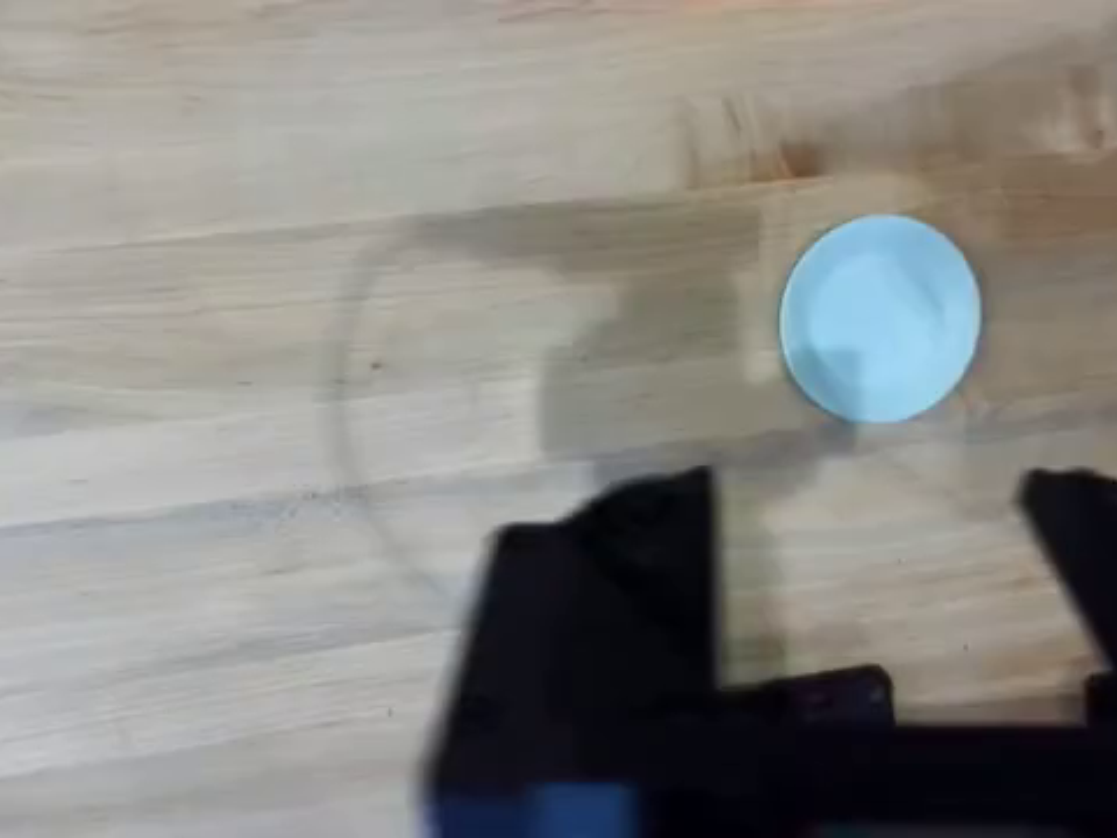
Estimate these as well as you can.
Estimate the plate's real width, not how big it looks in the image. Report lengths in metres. 0.115
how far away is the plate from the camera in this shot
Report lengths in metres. 0.475
